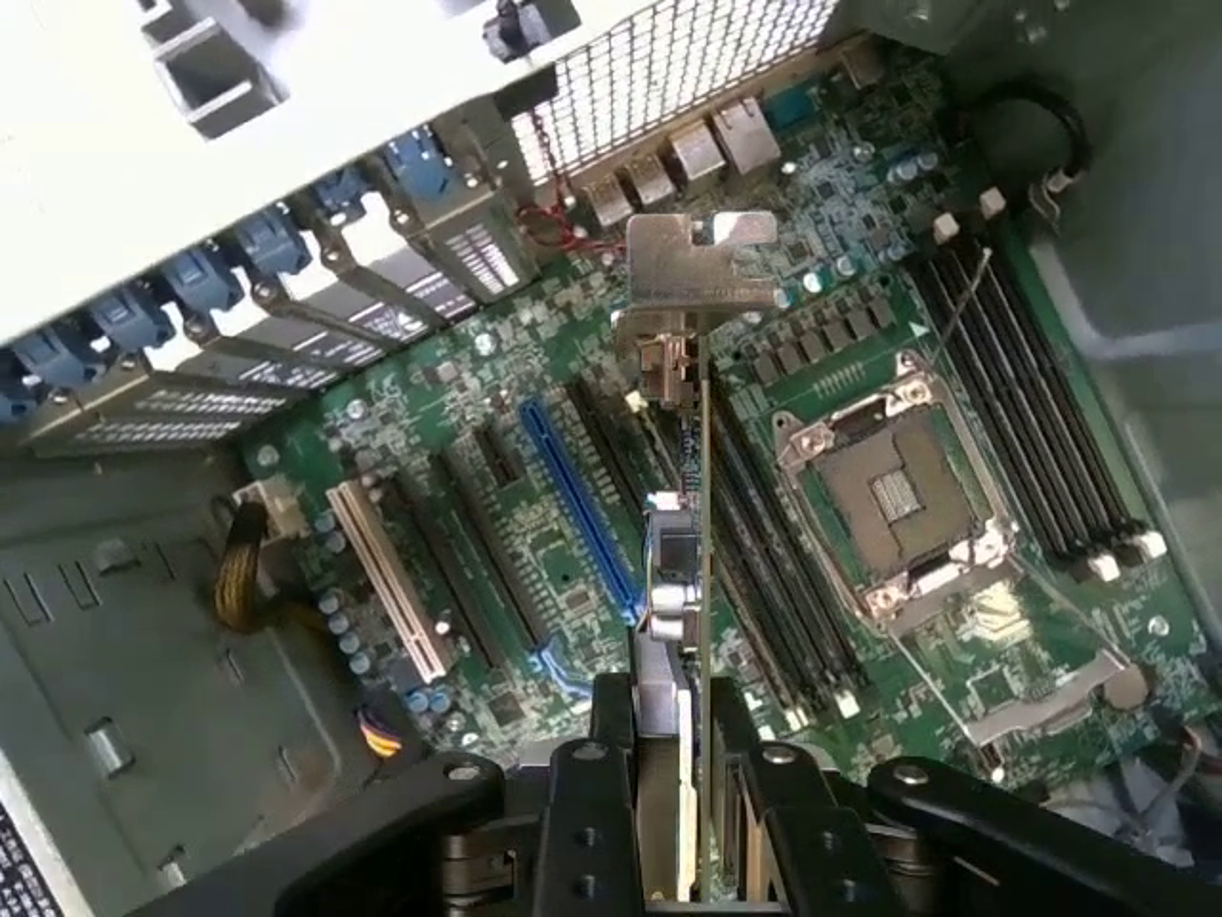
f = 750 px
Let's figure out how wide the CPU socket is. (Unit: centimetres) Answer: 7.3
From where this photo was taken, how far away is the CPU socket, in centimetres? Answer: 30.2
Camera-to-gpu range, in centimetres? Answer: 14.6
